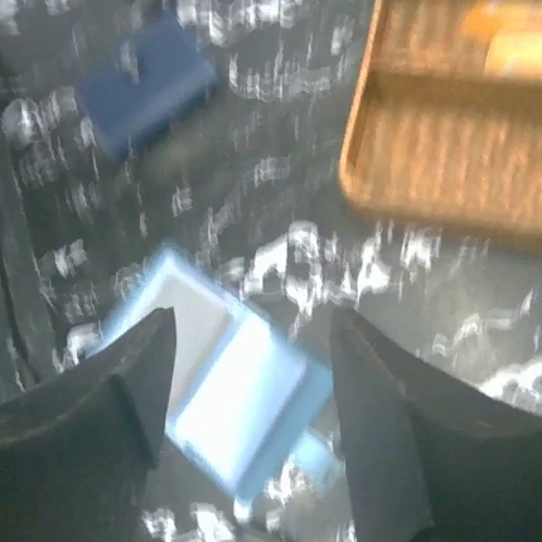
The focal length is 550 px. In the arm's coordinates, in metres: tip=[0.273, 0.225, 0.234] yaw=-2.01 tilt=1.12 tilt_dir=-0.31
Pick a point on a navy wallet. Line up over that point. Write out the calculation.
Navy wallet: pixel (153, 83)
Going straight down, the gripper lands at: (331, 347)
Offset right in the picture ≈ -0.124 m
Offset up in the picture ≈ 0.199 m
Picture right, in the arm's axes = (cos(yaw), sin(yaw)) = (cos(-2.01), sin(-2.01)) = (-0.425, -0.905)
Picture up, in the arm's axes = (-sin(yaw), cos(yaw)) = (0.905, -0.425)
Move = offset right * picture right + offset up * picture up = -0.124 * (-0.425, -0.905) + 0.199 * (0.905, -0.425) = (0.233, 0.028) m
Target = tip + move = (0.273, 0.225) + (0.233, 0.028) = (0.506, 0.253) m
Distance to move = sqrt(0.233^2 + 0.028^2) = 0.235 m
Lined up to begin with (within 0.02 m)? 0.235 >= 0.02, so no
